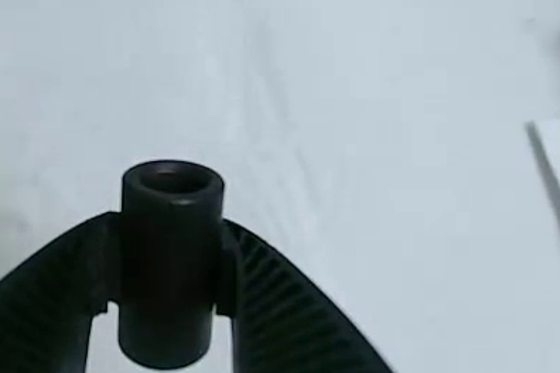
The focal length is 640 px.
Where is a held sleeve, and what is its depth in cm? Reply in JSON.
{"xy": [170, 286], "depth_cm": 12.8}
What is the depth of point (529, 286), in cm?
25.2
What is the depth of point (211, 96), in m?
0.287
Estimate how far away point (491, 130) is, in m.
0.274
